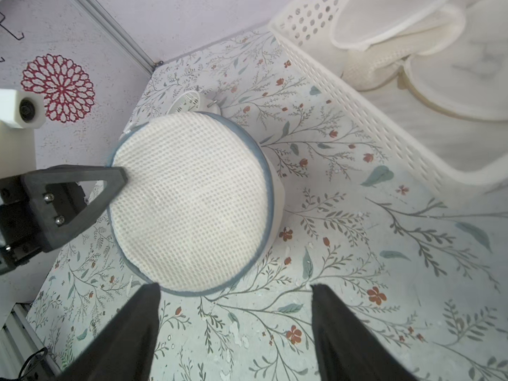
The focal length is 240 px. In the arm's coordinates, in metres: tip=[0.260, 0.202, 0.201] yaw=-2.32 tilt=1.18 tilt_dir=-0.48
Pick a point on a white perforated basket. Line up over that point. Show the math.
White perforated basket: pixel (468, 148)
Spot straight below the gripper: (343, 330)
Gap right in the picture ≈ 0.152 m
Gap up in the picture ≈ 0.135 m
Picture right, in the arm's axes = (cos(yaw), sin(yaw)) = (cos(-2.32), sin(-2.32)) = (-0.681, -0.732)
Picture up, in the arm's axes = (-sin(yaw), cos(yaw)) = (0.732, -0.681)
Move = gap right × picture right + gap up × picture up = 0.152 × (-0.681, -0.732) + 0.135 × (0.732, -0.681) = (-0.005, -0.203) m
New position = tip + move = (0.260, 0.202) + (-0.005, -0.203) = (0.255, -0.001) m
Distance to move = √((-0.005)² + (-0.203)²) = 0.203 m
Lined up already (within 0.02 m)? 0.203 ≥ 0.02, so no
